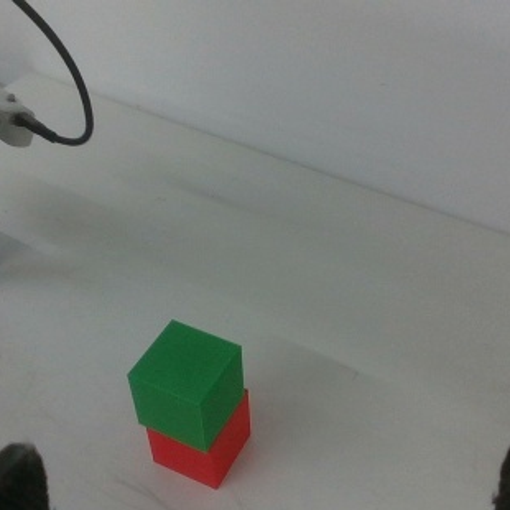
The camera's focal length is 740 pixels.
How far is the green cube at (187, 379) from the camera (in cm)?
48.0
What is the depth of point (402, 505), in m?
0.488
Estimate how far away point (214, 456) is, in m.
0.478
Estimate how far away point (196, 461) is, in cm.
48.7
